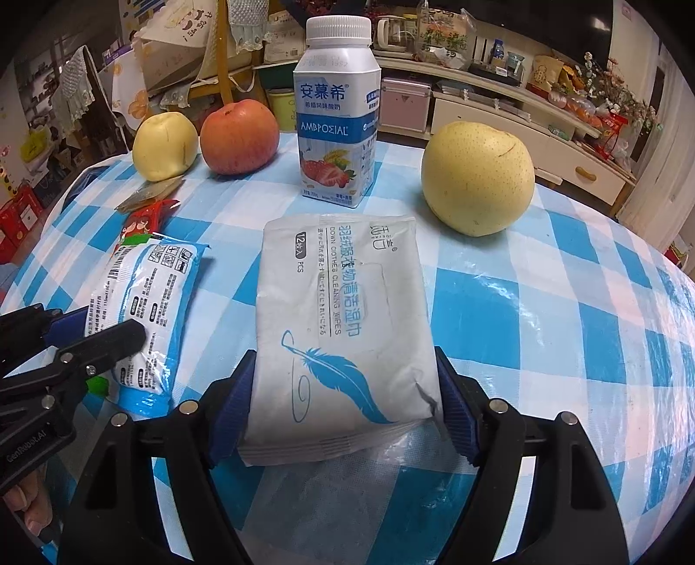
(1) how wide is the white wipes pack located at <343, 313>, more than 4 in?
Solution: No.
